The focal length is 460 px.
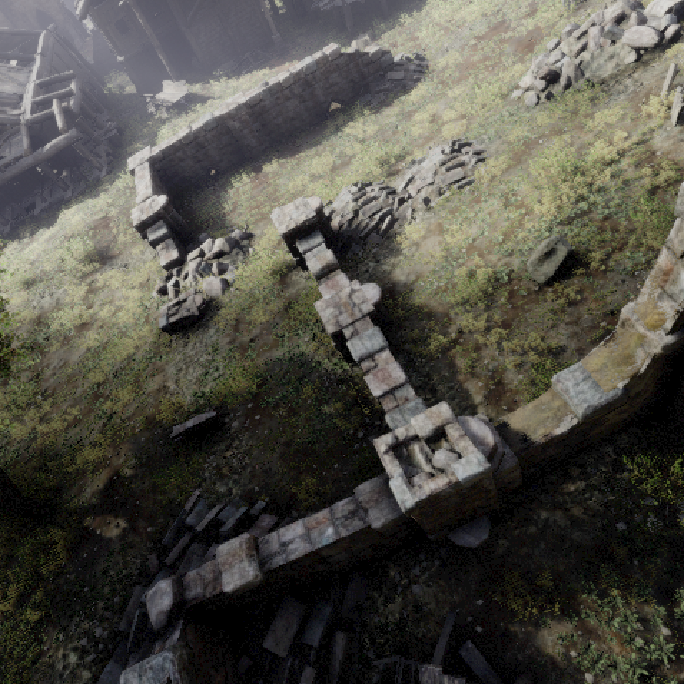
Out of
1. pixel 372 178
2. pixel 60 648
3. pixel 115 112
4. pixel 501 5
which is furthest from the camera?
pixel 115 112

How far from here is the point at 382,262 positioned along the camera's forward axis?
47.8 ft

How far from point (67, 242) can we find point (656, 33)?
22864 millimetres

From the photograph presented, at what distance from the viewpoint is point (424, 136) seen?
59.7 ft

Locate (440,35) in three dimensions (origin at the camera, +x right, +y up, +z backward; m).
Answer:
(4.96, 15.57, -23.93)

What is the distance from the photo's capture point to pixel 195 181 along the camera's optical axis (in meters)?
22.6

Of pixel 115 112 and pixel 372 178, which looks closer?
pixel 372 178

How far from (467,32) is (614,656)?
25.0 metres

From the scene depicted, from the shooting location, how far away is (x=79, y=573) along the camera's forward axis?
34.9 ft

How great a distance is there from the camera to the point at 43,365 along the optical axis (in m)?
17.0

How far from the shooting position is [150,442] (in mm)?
12591

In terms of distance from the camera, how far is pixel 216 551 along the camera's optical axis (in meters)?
7.51

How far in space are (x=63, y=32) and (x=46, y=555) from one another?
6003cm

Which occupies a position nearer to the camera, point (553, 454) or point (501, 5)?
point (553, 454)

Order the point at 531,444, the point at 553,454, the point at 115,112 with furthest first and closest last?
the point at 115,112 → the point at 553,454 → the point at 531,444

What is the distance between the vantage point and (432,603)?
794 centimetres

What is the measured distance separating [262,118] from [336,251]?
10.3 m

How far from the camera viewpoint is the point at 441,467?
662 cm

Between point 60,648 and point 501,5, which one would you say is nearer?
point 60,648

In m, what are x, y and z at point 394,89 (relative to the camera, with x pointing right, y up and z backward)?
(2.42, 11.78, -21.88)

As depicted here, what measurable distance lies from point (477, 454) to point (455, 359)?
4.82 meters

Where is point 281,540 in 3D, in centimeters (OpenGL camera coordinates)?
(-103, -333, -754)

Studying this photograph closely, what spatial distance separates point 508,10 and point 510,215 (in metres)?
14.8
